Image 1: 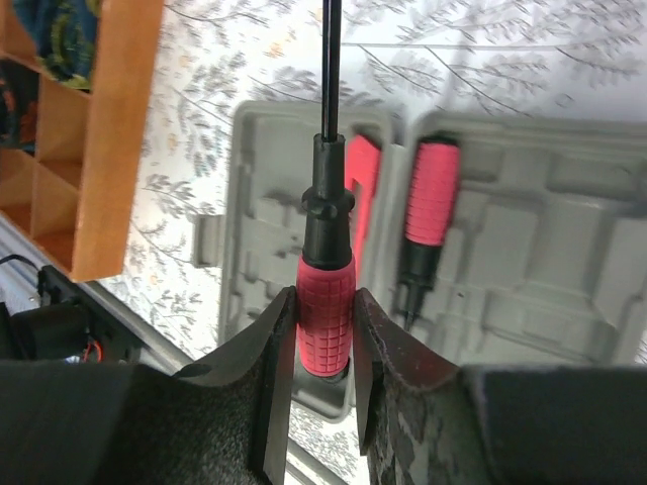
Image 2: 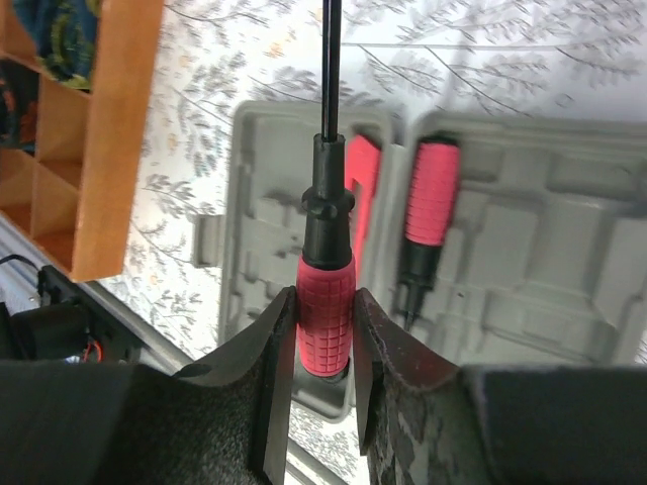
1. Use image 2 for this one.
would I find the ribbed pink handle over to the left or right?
right
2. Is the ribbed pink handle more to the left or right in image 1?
right
